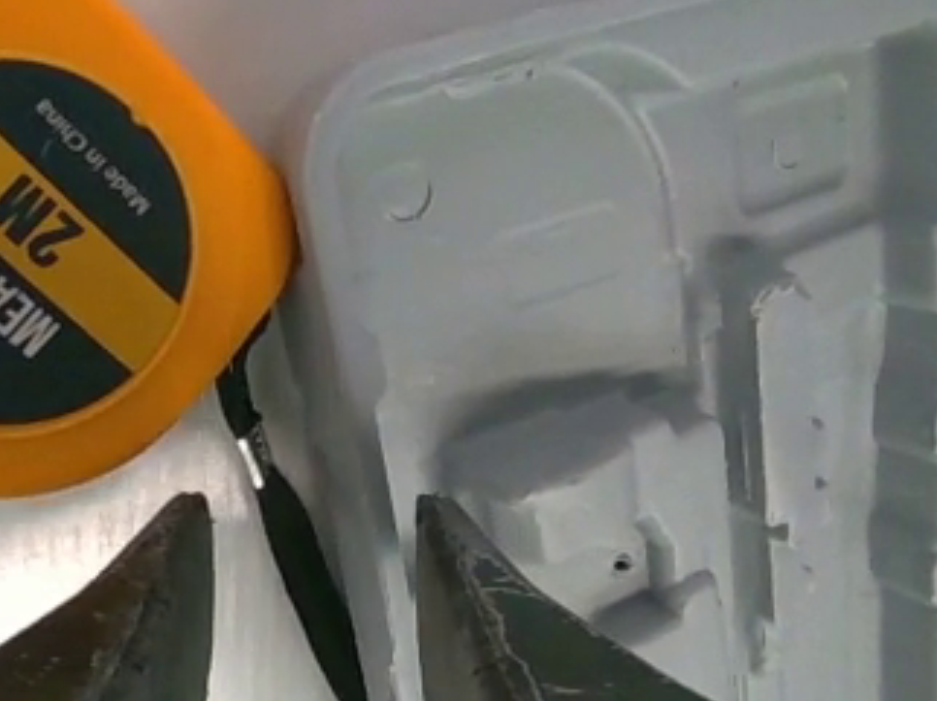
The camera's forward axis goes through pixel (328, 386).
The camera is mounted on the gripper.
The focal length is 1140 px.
Can you work out the 3D position of the tape measure relative to the camera? Please use x forward, y right, z down and give the numbers in cm. (12.5, -3.5, -1.6)
